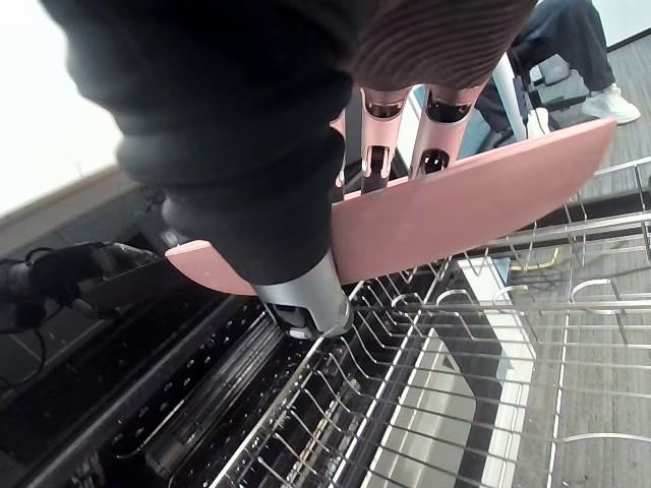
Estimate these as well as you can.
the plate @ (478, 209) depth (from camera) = 10.1 centimetres
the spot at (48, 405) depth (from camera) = 17.9 centimetres
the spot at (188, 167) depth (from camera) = 4.9 centimetres
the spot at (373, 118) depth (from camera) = 11.8 centimetres
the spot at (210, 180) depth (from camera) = 5.1 centimetres
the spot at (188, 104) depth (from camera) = 4.3 centimetres
